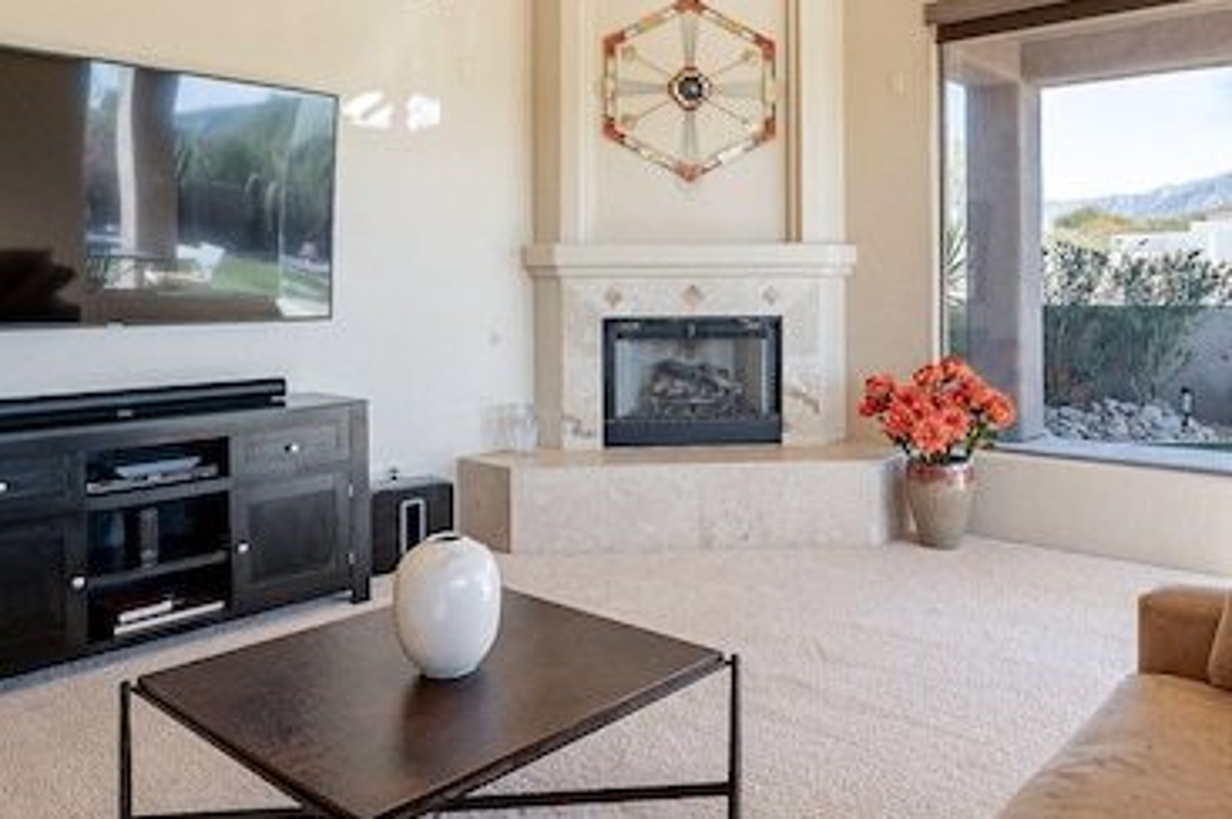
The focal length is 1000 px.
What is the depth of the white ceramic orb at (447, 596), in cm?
188.9
